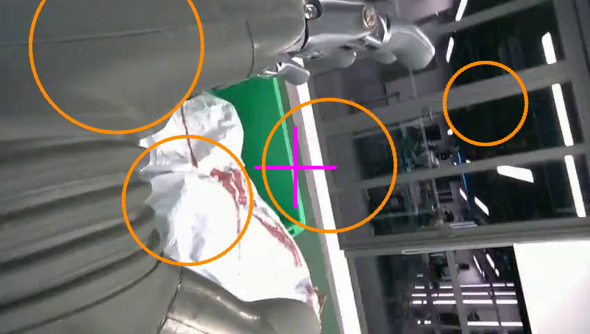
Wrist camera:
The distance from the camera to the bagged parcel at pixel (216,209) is 0.22 meters.
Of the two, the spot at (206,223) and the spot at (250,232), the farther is the spot at (250,232).
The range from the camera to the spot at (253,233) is 0.24 meters.
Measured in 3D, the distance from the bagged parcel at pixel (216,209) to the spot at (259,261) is 0.06 meters.
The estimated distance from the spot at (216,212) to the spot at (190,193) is 0.02 meters.
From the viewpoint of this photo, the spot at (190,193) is 0.21 meters away.
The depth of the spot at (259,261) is 0.24 meters.
